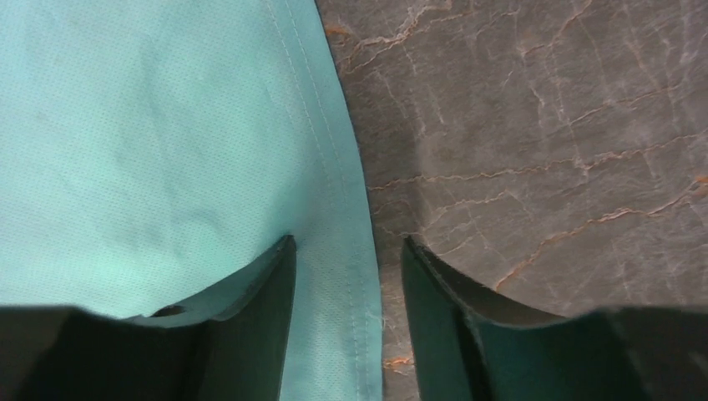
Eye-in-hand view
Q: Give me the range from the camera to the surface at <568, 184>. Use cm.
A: 15.7 cm
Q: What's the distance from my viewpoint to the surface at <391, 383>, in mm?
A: 176 mm
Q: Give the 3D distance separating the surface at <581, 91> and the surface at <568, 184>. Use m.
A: 0.039 m
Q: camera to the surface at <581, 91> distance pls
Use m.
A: 0.148 m
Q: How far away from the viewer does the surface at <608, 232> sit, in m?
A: 0.163 m
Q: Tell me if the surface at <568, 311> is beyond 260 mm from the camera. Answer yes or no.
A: no
